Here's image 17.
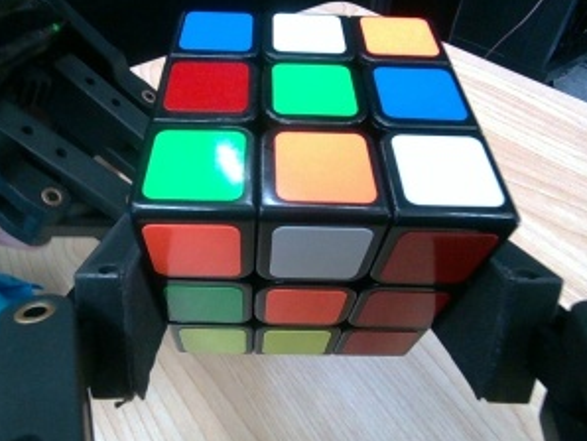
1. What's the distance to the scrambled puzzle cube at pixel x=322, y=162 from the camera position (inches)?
2.3
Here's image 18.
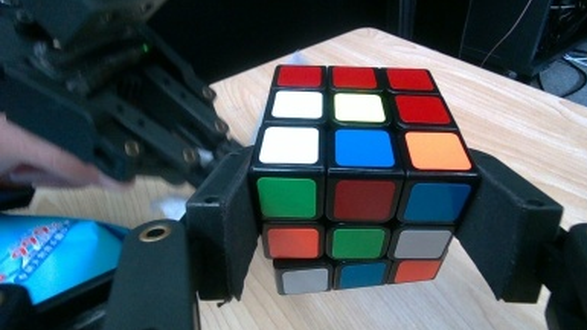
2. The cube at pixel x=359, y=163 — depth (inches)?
2.9
